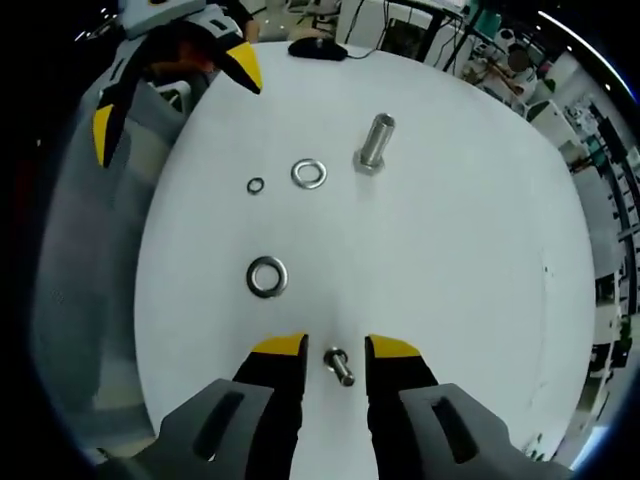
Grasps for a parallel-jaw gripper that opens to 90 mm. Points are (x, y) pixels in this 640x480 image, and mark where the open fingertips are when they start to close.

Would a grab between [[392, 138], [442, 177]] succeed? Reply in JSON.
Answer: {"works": false, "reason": "finger_hits_object"}

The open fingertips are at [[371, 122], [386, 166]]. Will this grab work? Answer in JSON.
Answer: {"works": true}

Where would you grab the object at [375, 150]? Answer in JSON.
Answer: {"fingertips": [[350, 124], [402, 162]]}

